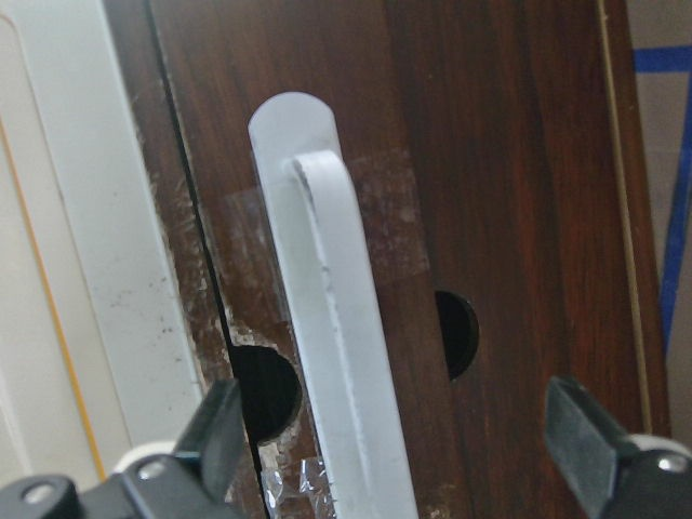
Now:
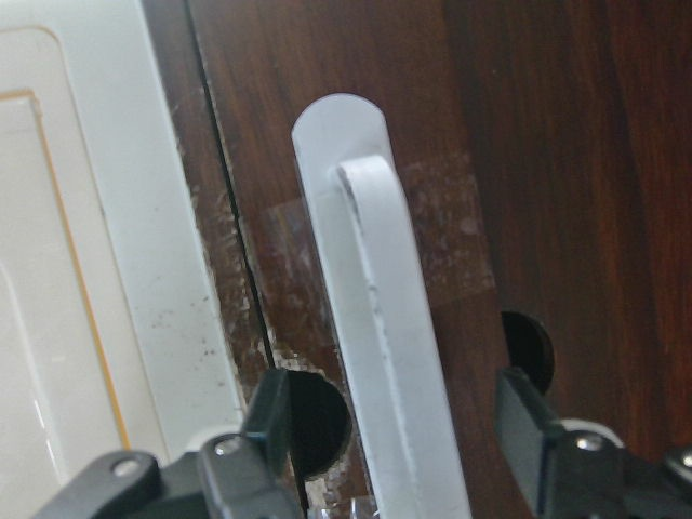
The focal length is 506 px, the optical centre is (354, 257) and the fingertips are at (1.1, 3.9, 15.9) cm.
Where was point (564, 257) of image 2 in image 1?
[489, 244]
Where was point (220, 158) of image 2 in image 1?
[179, 147]
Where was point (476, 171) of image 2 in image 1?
[414, 166]
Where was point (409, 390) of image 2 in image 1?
[356, 359]
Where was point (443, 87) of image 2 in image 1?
[386, 88]
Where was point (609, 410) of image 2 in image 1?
[525, 375]
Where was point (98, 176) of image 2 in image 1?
[57, 161]
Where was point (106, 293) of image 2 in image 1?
[65, 274]
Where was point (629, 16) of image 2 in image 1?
[546, 33]
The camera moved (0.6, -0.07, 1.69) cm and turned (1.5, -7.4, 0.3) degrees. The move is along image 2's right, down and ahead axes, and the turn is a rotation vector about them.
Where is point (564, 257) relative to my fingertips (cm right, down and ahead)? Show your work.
Match in image 1: (489, 244)
Lens distortion: small
Without the rotation = (489, 244) rotated by (-1.5, 7.4, -0.3) degrees = (562, 256)
Shift in x = 562 − 564 = -2 px, too small to triangulate
Estimated depth ≈ 18.5 cm
Right of the camera = (x − centre x) × depth / focal length = (564 − 354) × 18.5 / 506 = 7.7 cm
Down from the camera = (y − centre y) × depth / focal length = (257 − 257) × 18.5 / 506 = 0.0 cm
From the fingertips = (right, down, depth) − fingertips = (7.7, 0.0, 18.5) − (1.1, 3.9, 15.9) = (6.6, -3.9, 2.6) cm
Between the fingers? no
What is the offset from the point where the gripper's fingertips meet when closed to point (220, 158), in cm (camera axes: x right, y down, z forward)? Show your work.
Match in image 1: (179, 147)
Lens distortion: small
Without the rotation = (179, 147) rotated by (-1.5, 7.4, -0.3) degrees = (250, 165)
Shift in x = 250 − 220 = 30 px
Pixels from centre = 250 − 354 = -104 px
Depth = (focal length × move right − pixels from centre × move ahead) / shift = (506 × 0.6 − (-104) × 1.69) / 30 = (303.6 − (-175.76)) / 30 = 479.36 / 30 = 16.0 cm
Right of the camera = (x − centre x) × depth / focal length = (220 − 354) × 16.0 / 506 = -4.2 cm
Down from the camera = (y − centre y) × depth / focal length = (158 − 257) × 16.0 / 506 = -3.1 cm
From the fingertips = (right, down, depth) − fingertips = (-4.2, -3.1, 16.0) − (1.1, 3.9, 15.9) = (-5.3, -7.0, 0.1) cm
Between the fingers? no
